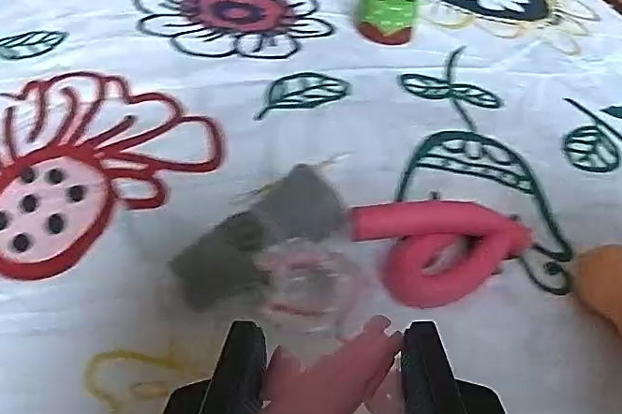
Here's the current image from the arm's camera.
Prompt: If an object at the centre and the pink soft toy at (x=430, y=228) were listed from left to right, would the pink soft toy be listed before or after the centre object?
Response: after

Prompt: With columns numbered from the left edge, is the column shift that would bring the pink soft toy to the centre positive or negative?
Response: negative

